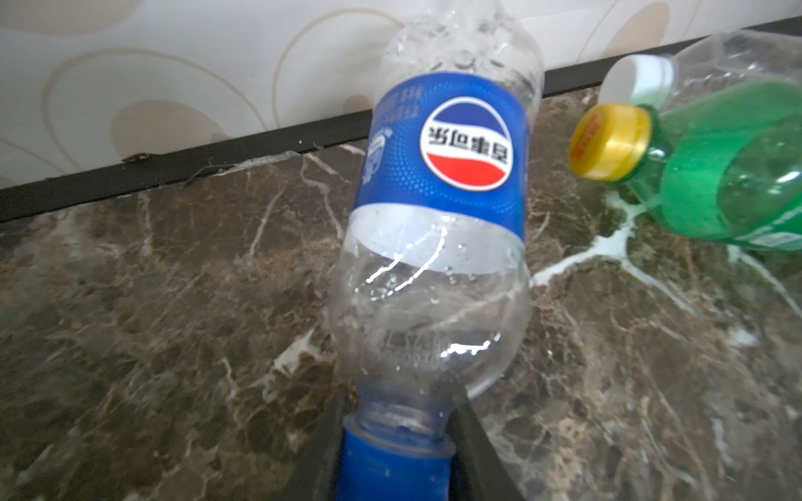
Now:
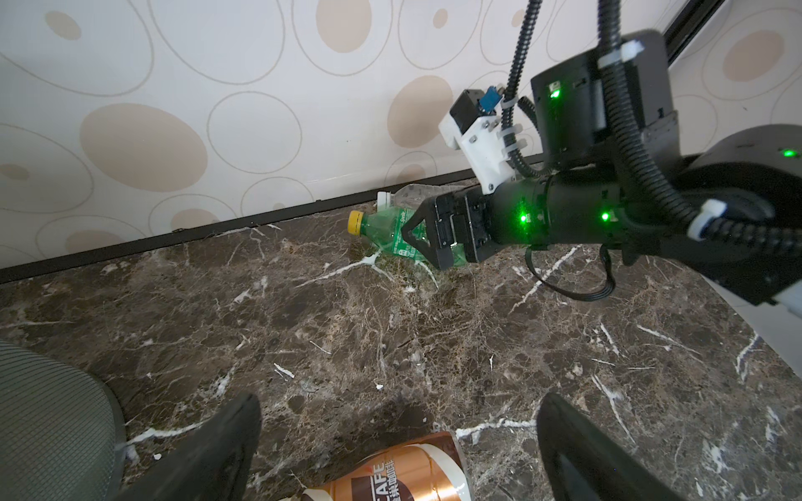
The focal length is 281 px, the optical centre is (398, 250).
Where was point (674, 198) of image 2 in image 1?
moved
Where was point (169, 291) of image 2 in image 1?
[99, 333]
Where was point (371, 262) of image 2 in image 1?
[618, 253]
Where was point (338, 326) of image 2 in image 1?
[577, 459]
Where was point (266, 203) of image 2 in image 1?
[330, 96]
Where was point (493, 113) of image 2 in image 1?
out of view
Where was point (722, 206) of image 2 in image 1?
out of view
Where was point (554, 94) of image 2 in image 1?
moved
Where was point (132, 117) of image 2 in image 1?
out of view
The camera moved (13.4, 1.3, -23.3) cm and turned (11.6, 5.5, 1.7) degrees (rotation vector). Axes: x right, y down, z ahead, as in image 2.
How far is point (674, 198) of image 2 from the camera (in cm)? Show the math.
Match in image 1: it moved, so can't triangulate
Depth: about 14.1 cm
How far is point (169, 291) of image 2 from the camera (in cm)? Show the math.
Match in image 1: (99, 333)
Lens distortion: small
With the camera's turn undone = (99, 333) rotated by (-11.6, -5.5, -1.7) degrees = (4, 427)
Parallax in x = 4 - 169 = -165 px
Pixels from centre = 4 - 398 = -394 px
Depth = (focal length * move right - pixels from centre * move ahead) / parallax = (281 * 13.4 - (-394) * (-23.3)) / (-165) = (3765.4 - 9180.2) / (-165) = -5414.8 / (-165) = 32.8 cm
